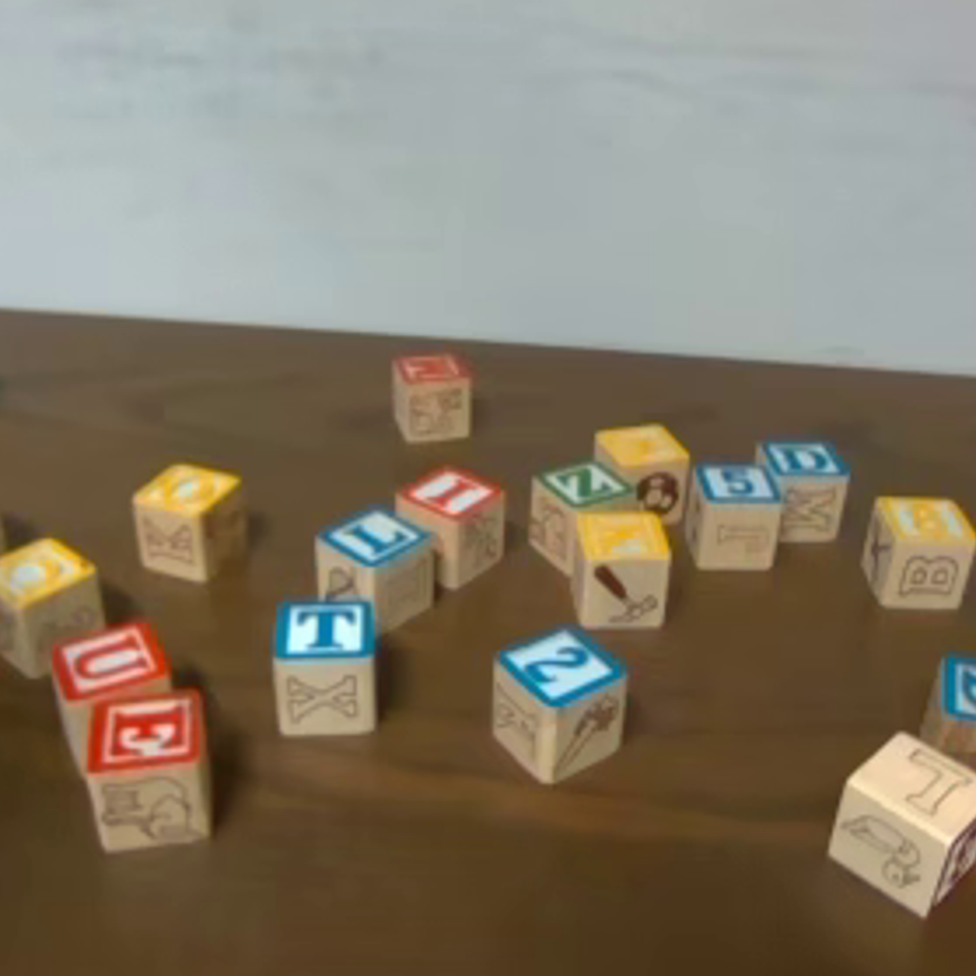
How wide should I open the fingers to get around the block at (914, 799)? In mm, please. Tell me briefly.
About 36 mm, judging by the image.

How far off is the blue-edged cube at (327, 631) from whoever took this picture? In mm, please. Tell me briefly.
It's 348 mm away.

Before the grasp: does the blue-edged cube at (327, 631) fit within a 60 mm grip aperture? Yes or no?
yes

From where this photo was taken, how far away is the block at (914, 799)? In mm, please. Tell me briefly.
The depth is 298 mm.

